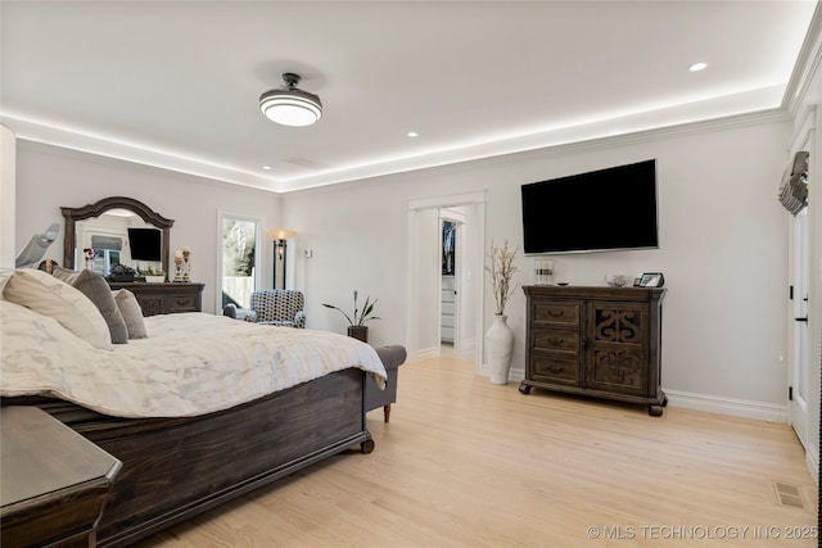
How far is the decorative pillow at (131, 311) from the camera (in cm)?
253.9
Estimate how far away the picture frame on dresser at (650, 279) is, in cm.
384.3
